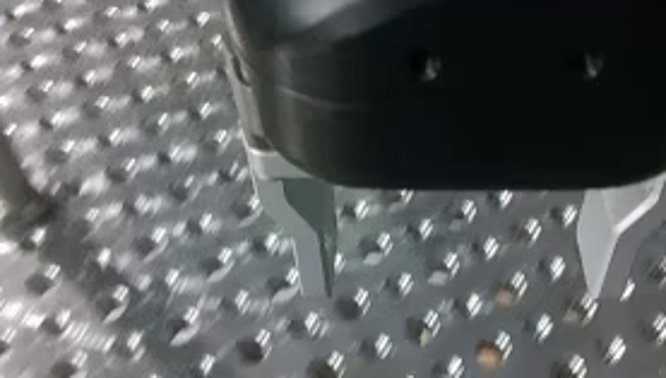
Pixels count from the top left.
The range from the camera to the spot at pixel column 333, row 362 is 18.7 cm.
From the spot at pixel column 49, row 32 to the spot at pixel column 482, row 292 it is 17.4 cm.
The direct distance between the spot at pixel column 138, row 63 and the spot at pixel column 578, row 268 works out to 15.8 cm.
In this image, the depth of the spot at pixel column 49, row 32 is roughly 26.7 cm.
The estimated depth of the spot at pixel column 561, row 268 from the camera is 20.4 cm.
